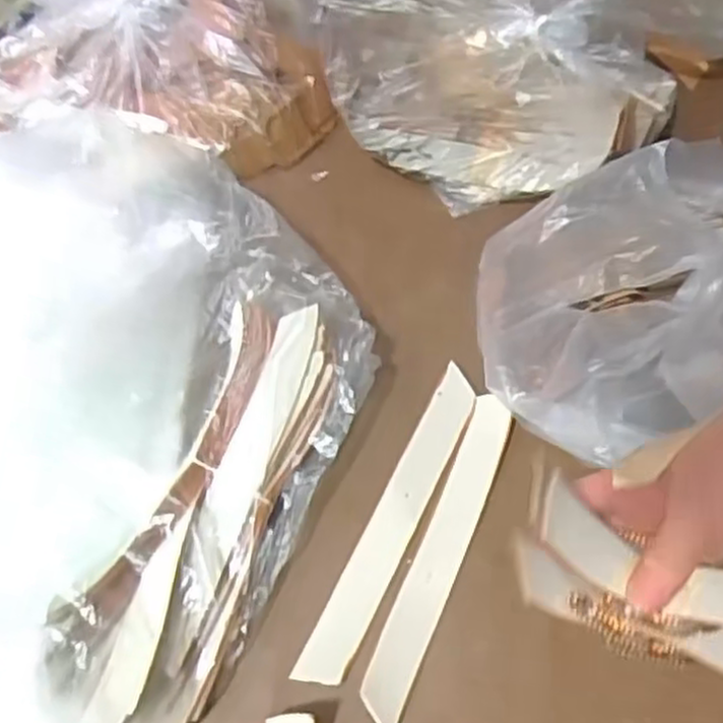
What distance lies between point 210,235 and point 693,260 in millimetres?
318

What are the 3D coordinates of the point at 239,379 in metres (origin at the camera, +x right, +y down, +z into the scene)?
(-0.083, 0.012, 0.527)

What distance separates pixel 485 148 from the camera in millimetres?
619

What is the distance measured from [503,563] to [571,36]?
15.93 inches

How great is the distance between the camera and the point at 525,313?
0.498 metres

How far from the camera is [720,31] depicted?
610mm

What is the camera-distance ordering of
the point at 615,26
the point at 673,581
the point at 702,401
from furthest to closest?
the point at 615,26
the point at 702,401
the point at 673,581

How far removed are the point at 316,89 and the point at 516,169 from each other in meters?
0.178

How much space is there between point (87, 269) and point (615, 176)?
36.0 centimetres

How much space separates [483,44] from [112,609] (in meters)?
0.499

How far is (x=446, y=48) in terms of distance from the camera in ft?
2.072

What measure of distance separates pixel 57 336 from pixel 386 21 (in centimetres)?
36.5

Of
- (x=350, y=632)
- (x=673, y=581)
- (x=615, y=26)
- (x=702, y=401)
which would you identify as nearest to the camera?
(x=673, y=581)

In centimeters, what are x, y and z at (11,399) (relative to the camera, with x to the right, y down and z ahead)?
(-23.2, 2.6, 52.0)

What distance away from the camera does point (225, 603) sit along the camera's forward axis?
0.463 m

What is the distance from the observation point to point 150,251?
1.781ft

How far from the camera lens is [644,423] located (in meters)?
0.490

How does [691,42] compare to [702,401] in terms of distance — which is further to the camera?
[691,42]

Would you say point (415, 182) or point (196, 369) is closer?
point (196, 369)

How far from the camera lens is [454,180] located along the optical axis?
0.626 m

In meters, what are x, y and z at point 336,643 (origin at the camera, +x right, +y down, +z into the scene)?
(-0.016, 0.176, 0.481)

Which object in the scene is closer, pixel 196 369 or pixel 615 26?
pixel 196 369

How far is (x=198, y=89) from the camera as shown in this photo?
0.643 metres
